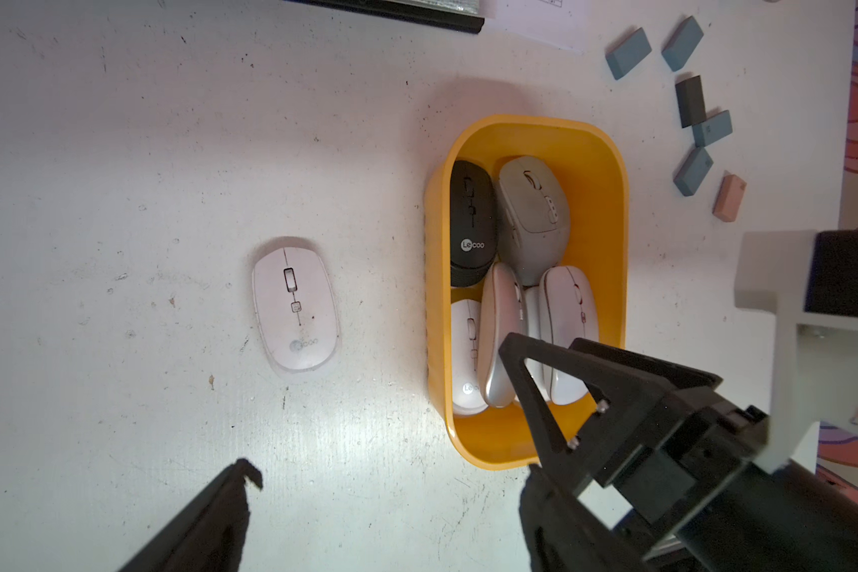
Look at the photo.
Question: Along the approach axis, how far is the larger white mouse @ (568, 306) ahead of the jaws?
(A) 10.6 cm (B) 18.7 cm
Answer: B

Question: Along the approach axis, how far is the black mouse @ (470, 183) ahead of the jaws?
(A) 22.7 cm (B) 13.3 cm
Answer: A

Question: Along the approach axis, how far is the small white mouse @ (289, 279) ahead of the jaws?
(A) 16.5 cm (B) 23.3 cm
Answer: A

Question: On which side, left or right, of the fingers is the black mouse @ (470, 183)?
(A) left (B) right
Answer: B

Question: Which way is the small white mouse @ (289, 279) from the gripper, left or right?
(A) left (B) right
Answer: A

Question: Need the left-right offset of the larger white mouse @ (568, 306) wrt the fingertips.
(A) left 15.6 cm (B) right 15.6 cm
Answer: B

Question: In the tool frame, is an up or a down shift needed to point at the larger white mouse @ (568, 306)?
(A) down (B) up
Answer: A

